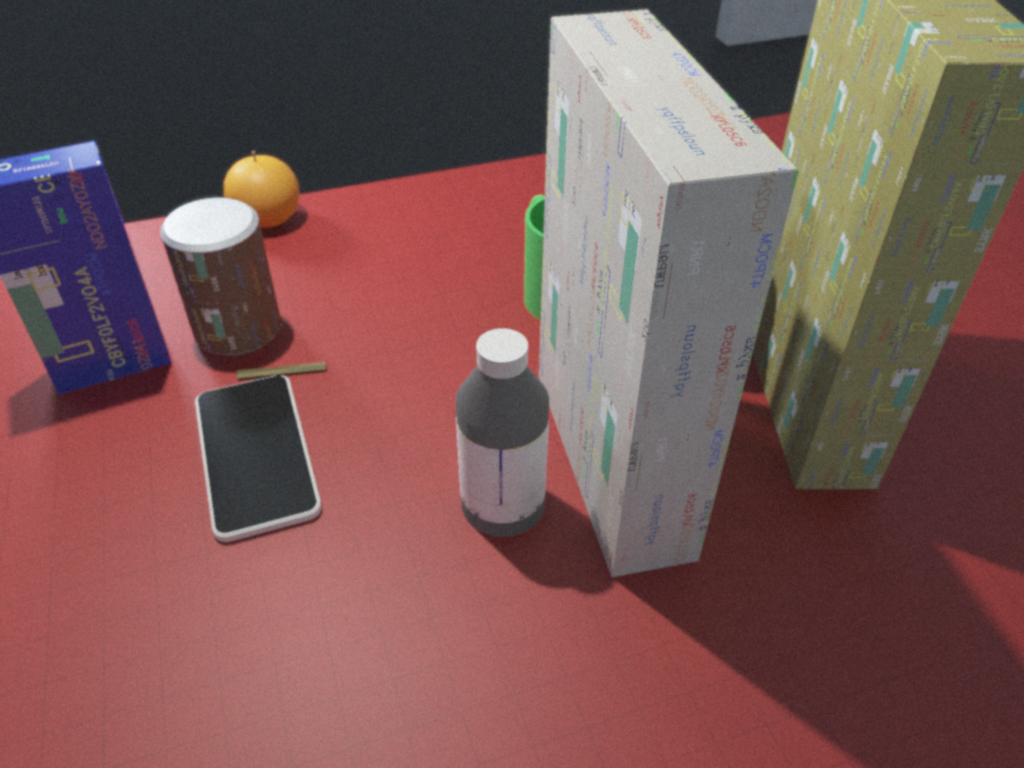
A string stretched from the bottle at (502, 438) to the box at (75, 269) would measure 13.8in.
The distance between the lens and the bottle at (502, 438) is 20.2in.
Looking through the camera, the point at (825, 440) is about 22.6in away.
